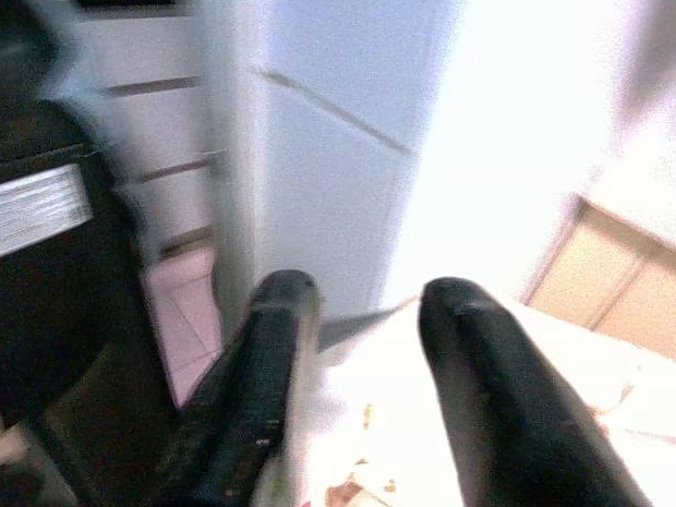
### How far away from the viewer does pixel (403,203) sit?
20.0 cm

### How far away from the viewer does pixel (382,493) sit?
21.3 cm

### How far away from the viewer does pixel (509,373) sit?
6.6 cm

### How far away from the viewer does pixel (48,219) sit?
30.2 cm

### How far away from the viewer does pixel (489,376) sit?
6.7 cm

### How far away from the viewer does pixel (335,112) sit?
21.1 cm

